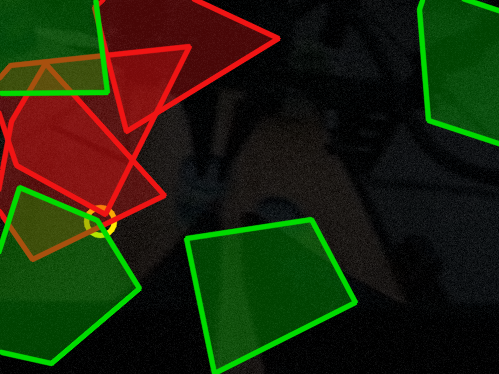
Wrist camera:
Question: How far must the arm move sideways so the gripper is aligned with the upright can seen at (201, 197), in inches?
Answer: 0.5 inches left or so.

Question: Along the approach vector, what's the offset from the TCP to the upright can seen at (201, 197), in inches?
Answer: 11.5 inches forward.

